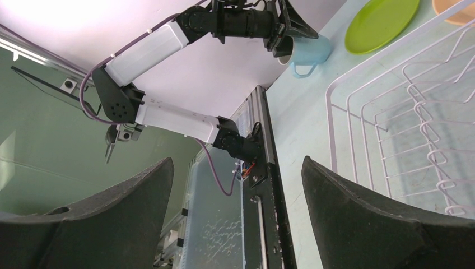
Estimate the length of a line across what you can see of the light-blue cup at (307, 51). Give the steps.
Actual span ≈ 10.0 cm
Opposite edges: (292, 68), (322, 36)
Span in the image = sqrt((322 - 292)^2 + (68 - 36)^2) = 44 px
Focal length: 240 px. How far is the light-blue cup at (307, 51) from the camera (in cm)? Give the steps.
Depth = focal length * actual span / span in the image = 240 * 10.0 / 44 = 54.5 cm
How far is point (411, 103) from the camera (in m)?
0.37
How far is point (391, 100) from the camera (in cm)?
40.0
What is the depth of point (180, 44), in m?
0.49
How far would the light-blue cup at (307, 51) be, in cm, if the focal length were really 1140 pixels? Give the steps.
Depth = focal length * actual span / span in the image = 1140 * 10.0 / 44 = 259.1 cm
